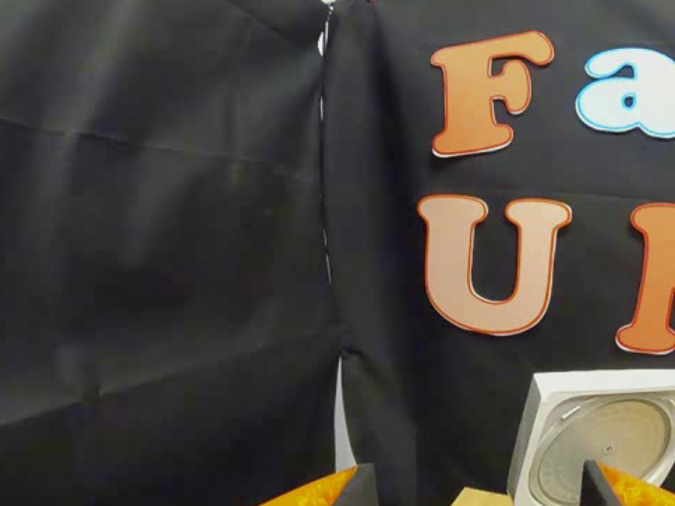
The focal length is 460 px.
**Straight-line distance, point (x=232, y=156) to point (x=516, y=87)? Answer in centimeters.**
Approx. 60.5 cm

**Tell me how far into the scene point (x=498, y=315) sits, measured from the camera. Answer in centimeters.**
Approx. 84.7 cm

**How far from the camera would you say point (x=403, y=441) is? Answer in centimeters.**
Approx. 104.8 cm

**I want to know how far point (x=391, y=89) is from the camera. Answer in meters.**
Approx. 1.023 m

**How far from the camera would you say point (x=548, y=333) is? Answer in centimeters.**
Approx. 77.7 cm

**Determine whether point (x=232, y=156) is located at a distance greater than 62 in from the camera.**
No

